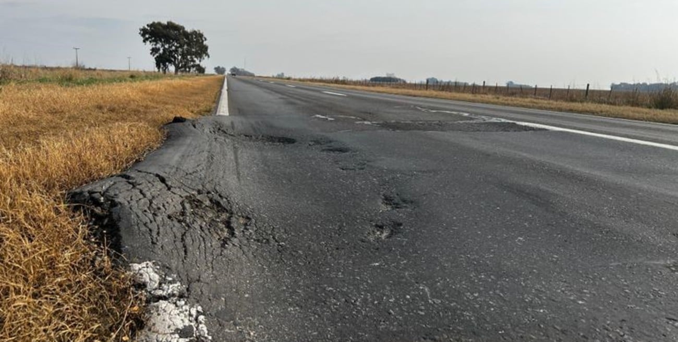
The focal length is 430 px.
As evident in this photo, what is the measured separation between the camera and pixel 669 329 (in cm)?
181

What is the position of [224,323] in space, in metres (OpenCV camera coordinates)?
(-0.49, 0.65, 1.83)

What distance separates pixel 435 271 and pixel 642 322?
0.92 meters

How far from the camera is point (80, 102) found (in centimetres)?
873

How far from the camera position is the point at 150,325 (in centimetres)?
173

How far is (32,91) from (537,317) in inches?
453

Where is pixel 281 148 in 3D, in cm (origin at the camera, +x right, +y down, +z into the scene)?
(-75, -30, 560)

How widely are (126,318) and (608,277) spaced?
7.61ft

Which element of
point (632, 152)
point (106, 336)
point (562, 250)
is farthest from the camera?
point (632, 152)

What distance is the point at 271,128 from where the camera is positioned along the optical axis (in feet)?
23.7

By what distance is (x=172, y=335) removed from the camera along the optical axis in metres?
1.70

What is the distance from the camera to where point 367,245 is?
2639 millimetres

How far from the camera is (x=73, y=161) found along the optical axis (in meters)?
3.37

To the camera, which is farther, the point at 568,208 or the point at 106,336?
the point at 568,208

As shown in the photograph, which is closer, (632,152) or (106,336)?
(106,336)

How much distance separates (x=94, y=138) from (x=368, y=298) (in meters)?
3.60

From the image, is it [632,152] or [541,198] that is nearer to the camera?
[541,198]

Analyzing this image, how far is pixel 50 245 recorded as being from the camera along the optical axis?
2.05 m

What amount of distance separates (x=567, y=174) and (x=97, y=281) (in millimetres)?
4147

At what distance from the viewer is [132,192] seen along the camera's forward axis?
275cm

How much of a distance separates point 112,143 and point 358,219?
2714mm

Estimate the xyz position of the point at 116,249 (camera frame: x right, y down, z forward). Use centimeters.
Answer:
(-111, 39, 213)

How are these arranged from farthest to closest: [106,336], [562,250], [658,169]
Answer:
1. [658,169]
2. [562,250]
3. [106,336]
